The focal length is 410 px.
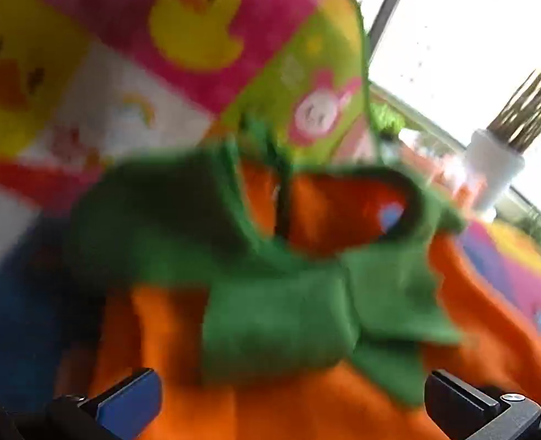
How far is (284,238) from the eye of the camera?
9.86 inches

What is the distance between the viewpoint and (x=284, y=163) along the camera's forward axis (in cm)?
26.5

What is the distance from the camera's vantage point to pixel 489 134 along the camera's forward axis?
1.653 meters

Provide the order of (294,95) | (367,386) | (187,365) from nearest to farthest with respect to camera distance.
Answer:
1. (187,365)
2. (367,386)
3. (294,95)

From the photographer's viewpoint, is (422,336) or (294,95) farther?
(294,95)

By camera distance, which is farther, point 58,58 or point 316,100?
point 316,100

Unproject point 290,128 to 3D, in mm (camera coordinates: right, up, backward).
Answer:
(27, 127, -565)

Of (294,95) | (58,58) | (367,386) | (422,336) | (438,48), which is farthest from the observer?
(438,48)

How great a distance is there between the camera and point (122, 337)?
0.171 m

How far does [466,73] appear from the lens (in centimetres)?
219.6

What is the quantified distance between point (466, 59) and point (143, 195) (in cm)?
252.6

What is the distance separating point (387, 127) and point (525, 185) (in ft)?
2.768

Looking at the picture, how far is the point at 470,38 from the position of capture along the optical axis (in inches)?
83.17

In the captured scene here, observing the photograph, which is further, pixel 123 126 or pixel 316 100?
pixel 316 100

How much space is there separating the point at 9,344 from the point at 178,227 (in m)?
0.102

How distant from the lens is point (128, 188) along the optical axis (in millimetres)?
205

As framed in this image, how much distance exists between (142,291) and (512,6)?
8.273 ft

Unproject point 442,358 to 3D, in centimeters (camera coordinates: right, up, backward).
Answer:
(10.4, -8.2, -22.3)

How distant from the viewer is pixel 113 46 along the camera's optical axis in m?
0.425

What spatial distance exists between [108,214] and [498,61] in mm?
2462

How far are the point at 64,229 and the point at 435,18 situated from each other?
270.4 cm

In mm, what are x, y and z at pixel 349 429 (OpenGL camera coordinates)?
(37, -97, -172)

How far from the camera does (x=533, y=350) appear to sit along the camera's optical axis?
22.5cm
